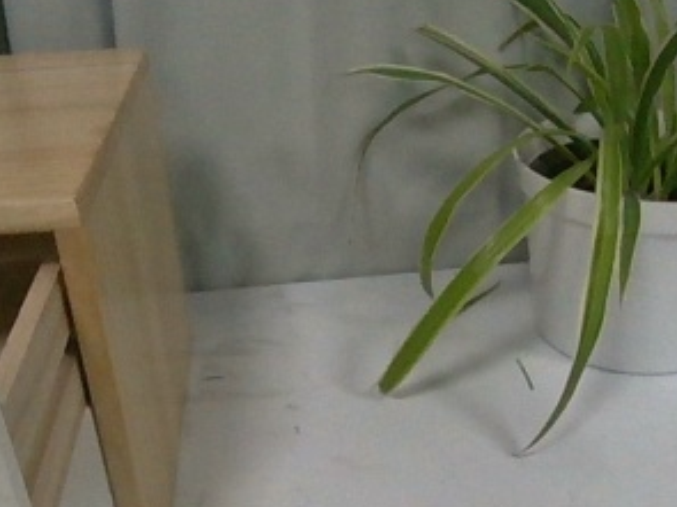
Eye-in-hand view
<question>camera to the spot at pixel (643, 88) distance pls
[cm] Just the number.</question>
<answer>57.7</answer>
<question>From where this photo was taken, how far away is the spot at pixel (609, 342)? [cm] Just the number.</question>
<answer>60.5</answer>
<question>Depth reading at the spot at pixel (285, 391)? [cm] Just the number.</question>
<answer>61.2</answer>
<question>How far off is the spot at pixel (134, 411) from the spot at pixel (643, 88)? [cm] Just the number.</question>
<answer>37.0</answer>
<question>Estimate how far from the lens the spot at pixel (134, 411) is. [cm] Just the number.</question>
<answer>41.7</answer>
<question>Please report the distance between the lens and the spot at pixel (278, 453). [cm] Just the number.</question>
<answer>55.1</answer>
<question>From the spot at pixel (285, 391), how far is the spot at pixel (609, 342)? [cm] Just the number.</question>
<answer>22.0</answer>
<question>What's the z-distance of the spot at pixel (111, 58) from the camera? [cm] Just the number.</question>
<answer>56.7</answer>
